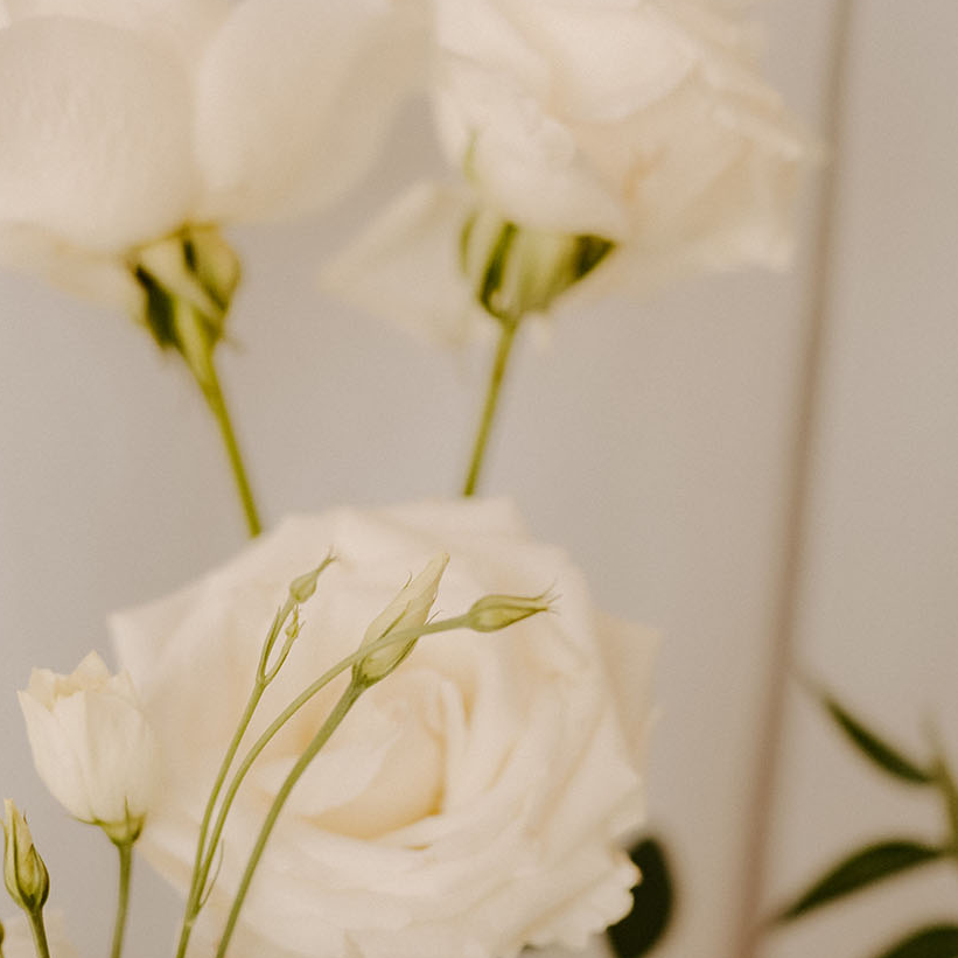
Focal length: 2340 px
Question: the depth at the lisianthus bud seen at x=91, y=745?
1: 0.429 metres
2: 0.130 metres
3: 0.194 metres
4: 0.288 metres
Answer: 1

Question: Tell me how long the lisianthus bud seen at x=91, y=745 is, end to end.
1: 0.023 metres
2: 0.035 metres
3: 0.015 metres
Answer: 2

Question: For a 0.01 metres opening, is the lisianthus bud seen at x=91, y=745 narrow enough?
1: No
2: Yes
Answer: 1

